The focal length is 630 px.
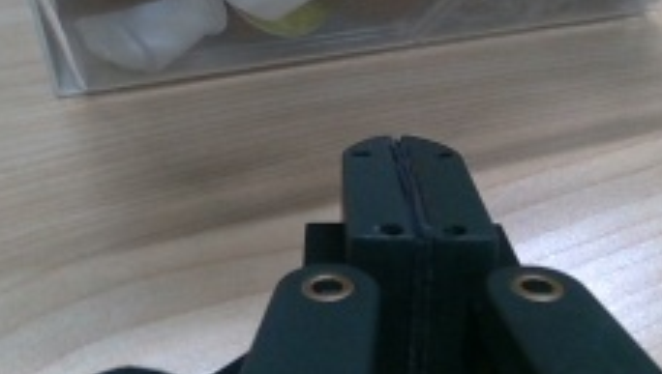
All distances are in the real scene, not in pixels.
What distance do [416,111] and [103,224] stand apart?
11.7 cm

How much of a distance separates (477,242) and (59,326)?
0.132 m

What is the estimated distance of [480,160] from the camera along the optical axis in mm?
224

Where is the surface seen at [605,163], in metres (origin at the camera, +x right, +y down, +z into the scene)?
(0.102, -0.009, 0.230)

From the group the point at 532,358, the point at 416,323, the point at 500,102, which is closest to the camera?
the point at 532,358

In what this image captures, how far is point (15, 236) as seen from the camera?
7.41 inches

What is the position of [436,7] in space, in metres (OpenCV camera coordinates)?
(0.039, -0.065, 0.228)

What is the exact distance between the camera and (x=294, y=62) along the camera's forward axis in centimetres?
24.4

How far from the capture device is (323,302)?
0.075 m

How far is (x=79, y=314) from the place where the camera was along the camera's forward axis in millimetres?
176

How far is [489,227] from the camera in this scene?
8.8 cm

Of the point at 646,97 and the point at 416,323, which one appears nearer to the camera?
the point at 416,323

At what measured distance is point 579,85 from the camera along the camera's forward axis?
0.836 ft

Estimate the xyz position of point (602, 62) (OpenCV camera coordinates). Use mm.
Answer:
(116, -53, 265)

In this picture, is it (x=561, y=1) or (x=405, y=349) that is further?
(x=561, y=1)

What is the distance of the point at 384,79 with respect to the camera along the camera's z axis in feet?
0.799

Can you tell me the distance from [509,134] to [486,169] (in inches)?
0.82

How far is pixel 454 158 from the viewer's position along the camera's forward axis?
0.390 ft

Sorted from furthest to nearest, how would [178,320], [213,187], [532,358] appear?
[213,187] > [178,320] > [532,358]

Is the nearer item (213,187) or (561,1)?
(213,187)

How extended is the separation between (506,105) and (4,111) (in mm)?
180

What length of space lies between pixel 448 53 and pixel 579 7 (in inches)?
2.44

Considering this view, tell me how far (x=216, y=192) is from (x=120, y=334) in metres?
0.054
